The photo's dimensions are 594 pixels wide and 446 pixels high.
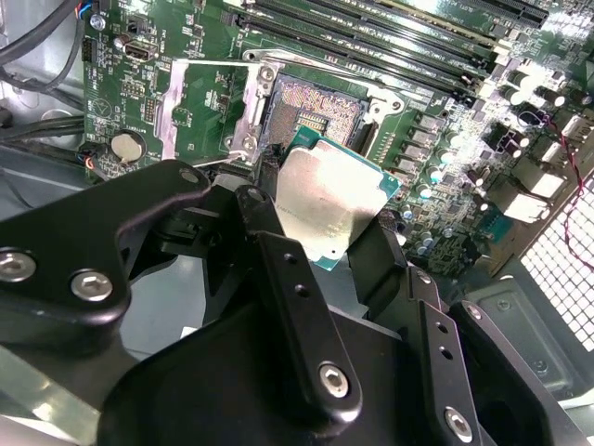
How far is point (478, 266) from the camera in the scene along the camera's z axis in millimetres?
274

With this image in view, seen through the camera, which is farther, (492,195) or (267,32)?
(492,195)

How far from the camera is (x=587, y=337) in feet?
0.638

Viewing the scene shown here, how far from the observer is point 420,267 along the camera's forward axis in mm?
304

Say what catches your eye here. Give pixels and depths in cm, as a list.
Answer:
- cpu cover (167, 102): 23.2 cm

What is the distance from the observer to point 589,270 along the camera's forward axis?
203mm

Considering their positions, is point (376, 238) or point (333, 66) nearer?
point (376, 238)

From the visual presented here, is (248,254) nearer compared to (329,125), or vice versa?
(248,254)

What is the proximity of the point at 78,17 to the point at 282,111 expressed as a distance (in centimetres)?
11.7

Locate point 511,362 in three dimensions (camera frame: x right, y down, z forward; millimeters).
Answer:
(57, 37, 96)

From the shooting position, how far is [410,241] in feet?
0.954

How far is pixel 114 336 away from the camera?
0.065 metres

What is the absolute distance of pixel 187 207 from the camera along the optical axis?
0.336 feet

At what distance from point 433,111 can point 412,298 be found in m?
0.163

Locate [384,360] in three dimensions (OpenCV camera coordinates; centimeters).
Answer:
(2.1, 3.3, 8.6)

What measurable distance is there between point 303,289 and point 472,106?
0.661 ft

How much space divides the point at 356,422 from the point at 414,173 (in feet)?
0.704

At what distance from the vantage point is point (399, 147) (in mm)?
247
